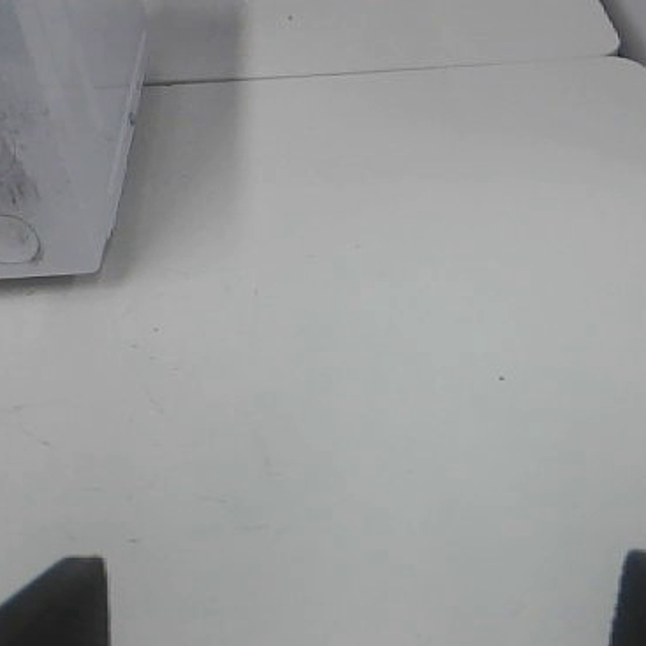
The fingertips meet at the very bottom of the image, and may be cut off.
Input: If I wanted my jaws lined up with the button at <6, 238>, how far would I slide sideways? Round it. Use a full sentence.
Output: Taken left-right from the claw, the button at <6, 238> is located 19 centimetres left.
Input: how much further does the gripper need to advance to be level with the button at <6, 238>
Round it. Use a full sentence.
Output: Looking down the gripper's axis, the fingertips are behind the button at <6, 238> by 40 centimetres.
